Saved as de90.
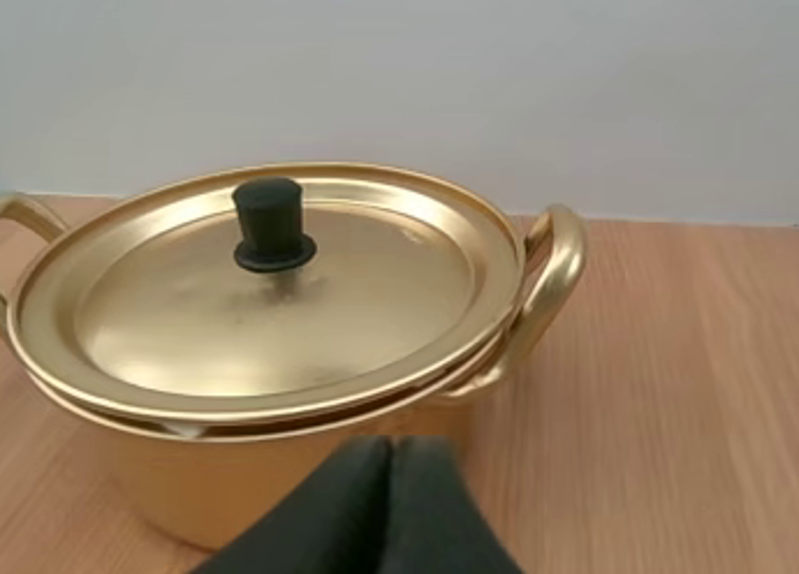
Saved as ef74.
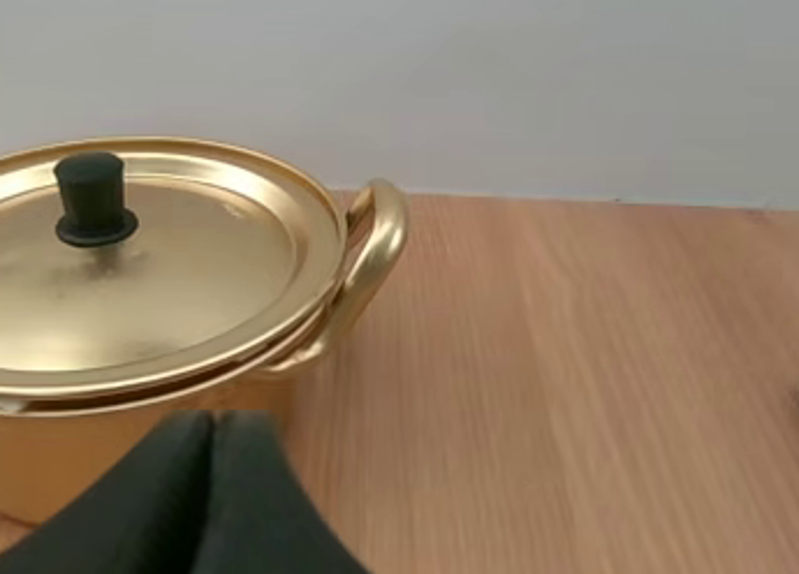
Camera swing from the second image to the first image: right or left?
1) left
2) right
1
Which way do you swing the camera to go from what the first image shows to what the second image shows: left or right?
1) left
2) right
2
